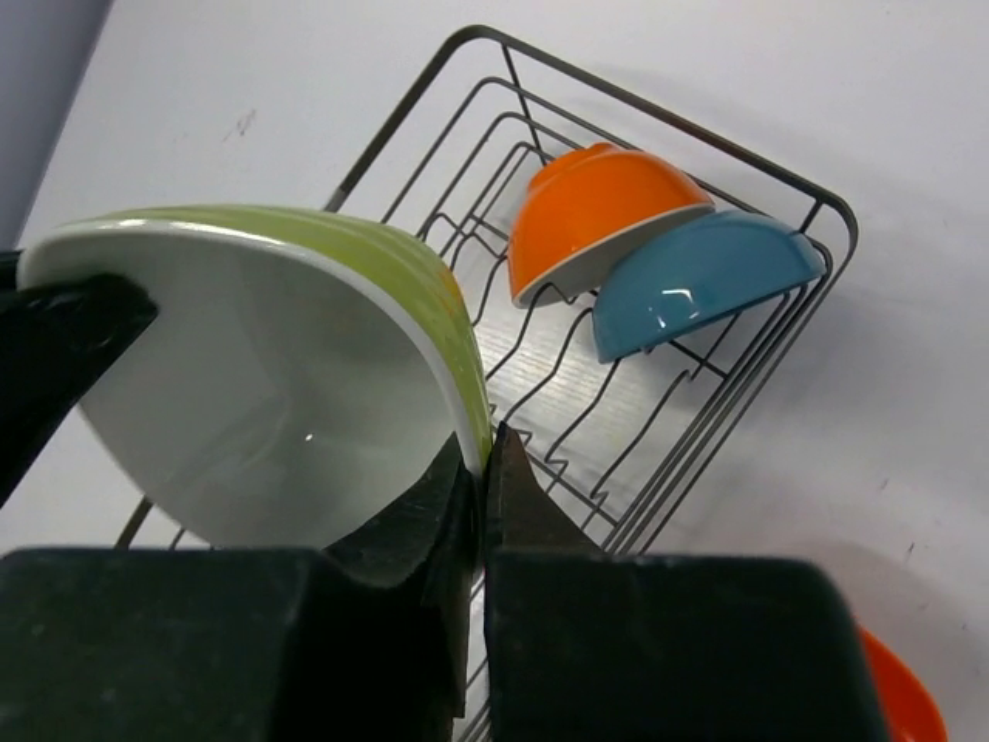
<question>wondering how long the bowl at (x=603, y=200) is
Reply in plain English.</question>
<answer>That's around 94 mm.</answer>
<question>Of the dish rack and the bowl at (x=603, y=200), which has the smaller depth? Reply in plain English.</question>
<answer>The bowl is closer.</answer>
